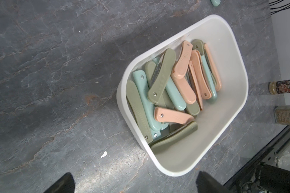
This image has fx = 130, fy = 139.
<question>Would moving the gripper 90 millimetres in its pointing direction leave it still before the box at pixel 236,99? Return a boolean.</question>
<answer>True</answer>
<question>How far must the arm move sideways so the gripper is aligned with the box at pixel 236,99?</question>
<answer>Right by 198 millimetres.</answer>
